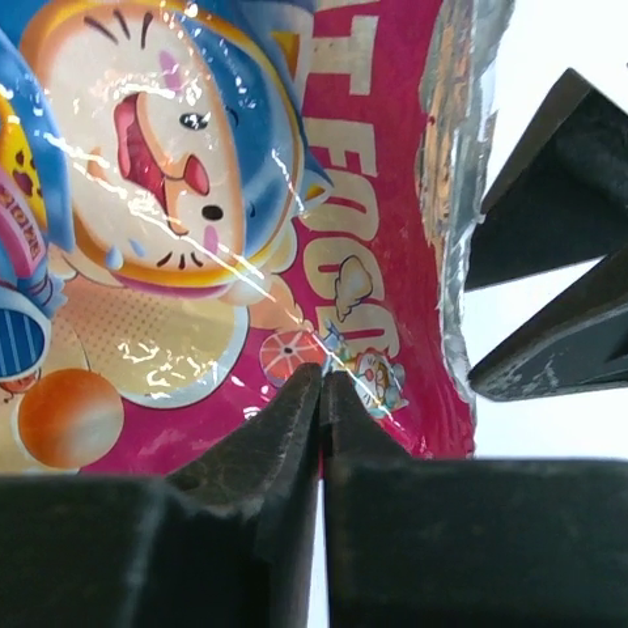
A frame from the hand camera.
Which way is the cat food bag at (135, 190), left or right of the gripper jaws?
left
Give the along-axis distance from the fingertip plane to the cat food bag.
3.2 cm
